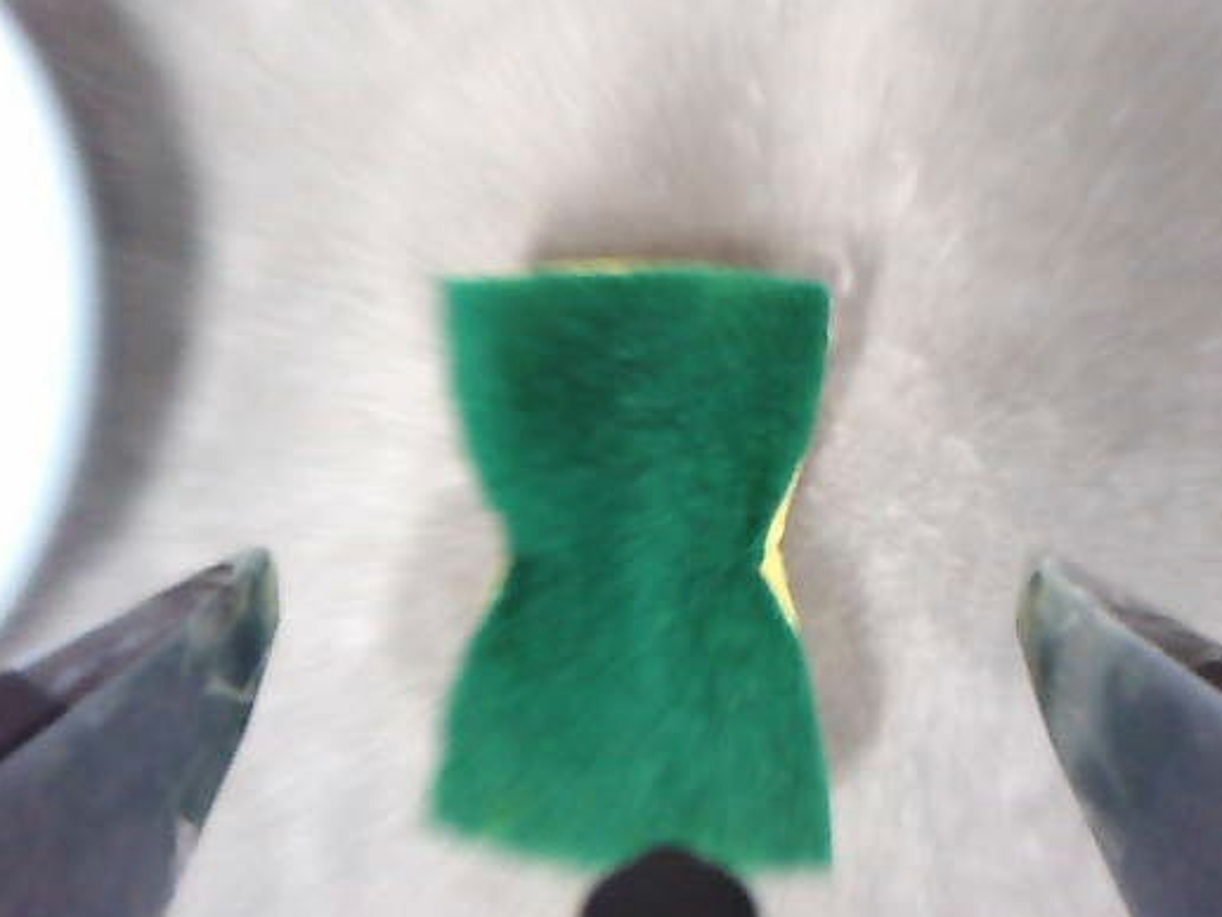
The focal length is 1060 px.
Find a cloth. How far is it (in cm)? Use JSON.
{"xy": [637, 566], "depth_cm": 17.3}
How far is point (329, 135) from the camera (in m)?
0.22
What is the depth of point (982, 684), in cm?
20.0
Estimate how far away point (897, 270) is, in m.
0.21
